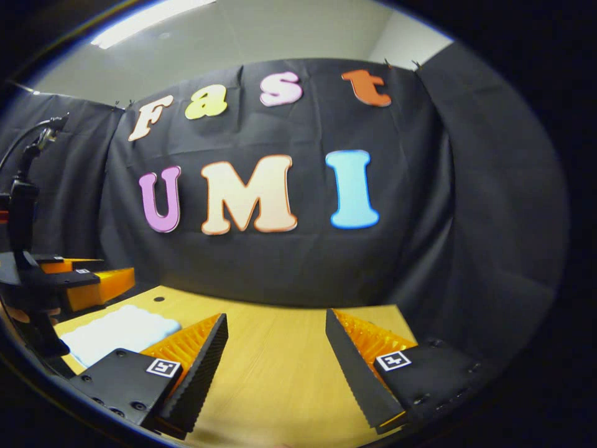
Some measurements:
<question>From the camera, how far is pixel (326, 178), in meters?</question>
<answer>0.683 m.</answer>
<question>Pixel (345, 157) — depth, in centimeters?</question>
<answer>67.6 cm.</answer>
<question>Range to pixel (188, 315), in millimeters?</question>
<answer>581 mm.</answer>
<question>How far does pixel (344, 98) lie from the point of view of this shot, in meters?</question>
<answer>0.664 m.</answer>
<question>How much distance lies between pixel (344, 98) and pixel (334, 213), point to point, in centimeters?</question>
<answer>56.8 cm.</answer>
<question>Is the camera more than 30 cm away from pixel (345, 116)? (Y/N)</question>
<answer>Y.</answer>
